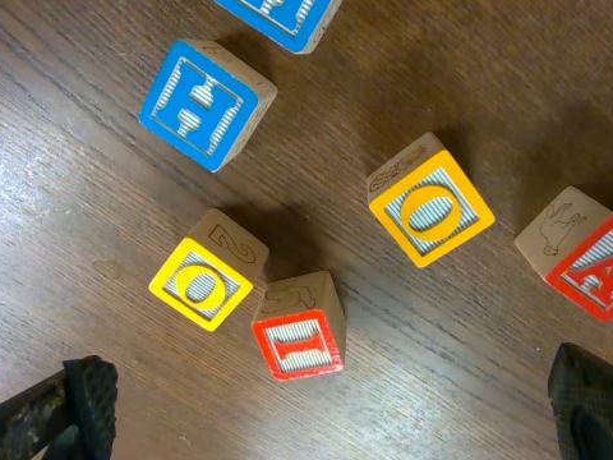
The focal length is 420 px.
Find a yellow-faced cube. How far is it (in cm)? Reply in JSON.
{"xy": [428, 206], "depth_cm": 13.2}
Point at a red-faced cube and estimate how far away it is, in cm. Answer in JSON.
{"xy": [300, 323], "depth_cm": 15.5}
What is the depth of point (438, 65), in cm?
14.3
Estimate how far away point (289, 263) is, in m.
0.18
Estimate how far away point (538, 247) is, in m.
0.15
